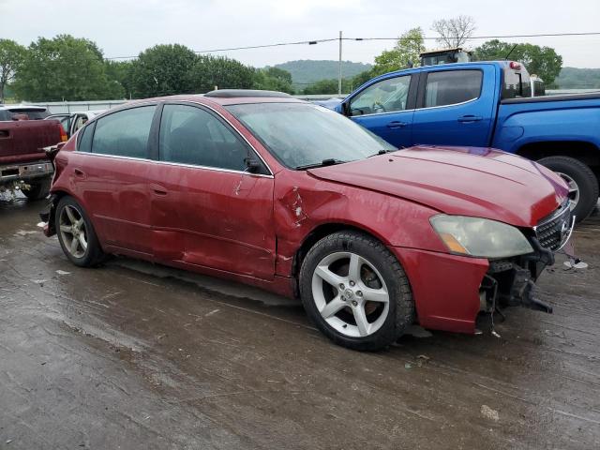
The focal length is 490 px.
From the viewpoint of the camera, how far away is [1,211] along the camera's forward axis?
8.19 m

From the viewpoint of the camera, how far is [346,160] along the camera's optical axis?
141 inches

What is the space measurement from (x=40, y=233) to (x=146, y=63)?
80.3 meters

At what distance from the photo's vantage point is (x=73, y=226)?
4.93 metres

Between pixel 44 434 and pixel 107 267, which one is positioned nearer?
pixel 44 434

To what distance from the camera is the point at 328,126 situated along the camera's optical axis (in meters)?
4.08

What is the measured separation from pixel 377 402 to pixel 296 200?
1.33 meters

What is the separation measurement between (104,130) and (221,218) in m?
1.88

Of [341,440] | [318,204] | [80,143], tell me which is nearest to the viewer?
[341,440]

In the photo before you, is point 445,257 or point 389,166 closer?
point 445,257

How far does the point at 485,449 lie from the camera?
2.23 m

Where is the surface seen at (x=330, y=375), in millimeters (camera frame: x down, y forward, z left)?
(872, 2857, -177)

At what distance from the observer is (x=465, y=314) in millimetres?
2748

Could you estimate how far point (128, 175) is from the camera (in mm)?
4180

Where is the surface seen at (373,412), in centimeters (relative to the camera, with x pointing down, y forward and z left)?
(96, 252, -38)

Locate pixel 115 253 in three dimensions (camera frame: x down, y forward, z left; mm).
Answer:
(268, 4621, 1726)

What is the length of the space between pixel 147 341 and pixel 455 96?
481cm

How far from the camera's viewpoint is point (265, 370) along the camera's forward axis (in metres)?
2.94

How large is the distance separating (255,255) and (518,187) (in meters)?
1.79

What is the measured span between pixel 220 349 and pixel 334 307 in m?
0.79

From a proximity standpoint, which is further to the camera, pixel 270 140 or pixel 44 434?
pixel 270 140

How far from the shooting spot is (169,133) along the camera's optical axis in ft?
13.3

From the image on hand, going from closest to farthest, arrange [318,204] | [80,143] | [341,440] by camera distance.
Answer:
[341,440] < [318,204] < [80,143]
